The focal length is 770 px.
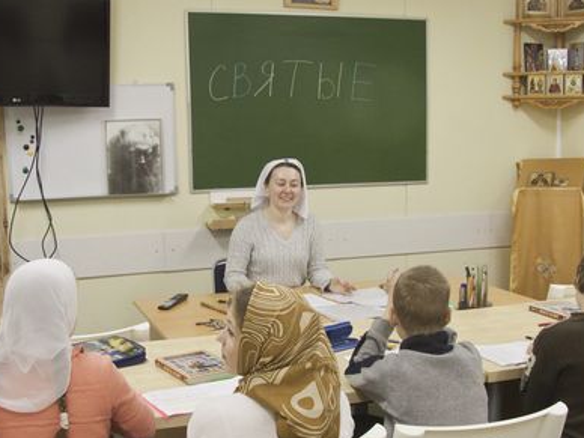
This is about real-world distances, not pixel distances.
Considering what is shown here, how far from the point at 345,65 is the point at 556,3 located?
5.32ft

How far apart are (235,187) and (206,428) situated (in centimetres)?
315

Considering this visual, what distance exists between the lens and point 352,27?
16.1ft

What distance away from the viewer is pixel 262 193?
12.9ft

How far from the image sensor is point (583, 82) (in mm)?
5156

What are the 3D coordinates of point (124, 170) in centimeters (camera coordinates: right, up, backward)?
(-97, 28, -449)

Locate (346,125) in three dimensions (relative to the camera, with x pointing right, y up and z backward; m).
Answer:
(0.36, 0.61, -4.97)

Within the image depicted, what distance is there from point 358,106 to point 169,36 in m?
1.29

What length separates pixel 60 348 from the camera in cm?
181

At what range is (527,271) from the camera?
5218 millimetres

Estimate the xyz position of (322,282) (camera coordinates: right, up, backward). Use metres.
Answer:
(0.15, -0.32, -3.84)

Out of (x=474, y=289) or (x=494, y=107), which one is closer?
(x=474, y=289)

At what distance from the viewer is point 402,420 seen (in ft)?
6.75

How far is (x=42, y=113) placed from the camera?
4.28m

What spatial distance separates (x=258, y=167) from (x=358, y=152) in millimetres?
705

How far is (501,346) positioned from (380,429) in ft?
3.62

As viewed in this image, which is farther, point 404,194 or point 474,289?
point 404,194

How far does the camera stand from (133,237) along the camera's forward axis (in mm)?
4548

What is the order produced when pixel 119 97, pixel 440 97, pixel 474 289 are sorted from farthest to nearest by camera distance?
pixel 440 97
pixel 119 97
pixel 474 289

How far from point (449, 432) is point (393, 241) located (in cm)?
344

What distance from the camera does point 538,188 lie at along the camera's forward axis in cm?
515

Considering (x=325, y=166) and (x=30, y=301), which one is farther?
(x=325, y=166)

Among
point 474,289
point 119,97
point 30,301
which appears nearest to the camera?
point 30,301
